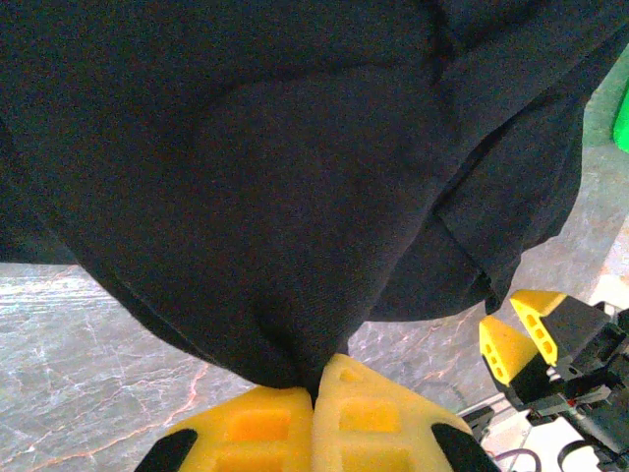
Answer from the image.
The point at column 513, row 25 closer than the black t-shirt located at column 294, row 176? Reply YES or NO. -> NO
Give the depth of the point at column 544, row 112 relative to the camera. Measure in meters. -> 0.268 m
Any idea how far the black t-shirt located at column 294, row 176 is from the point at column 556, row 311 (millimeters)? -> 257 mm
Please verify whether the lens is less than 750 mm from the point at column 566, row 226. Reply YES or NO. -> YES
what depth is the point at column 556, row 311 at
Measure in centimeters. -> 30.8 cm
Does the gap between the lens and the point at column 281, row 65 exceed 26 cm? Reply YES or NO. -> NO
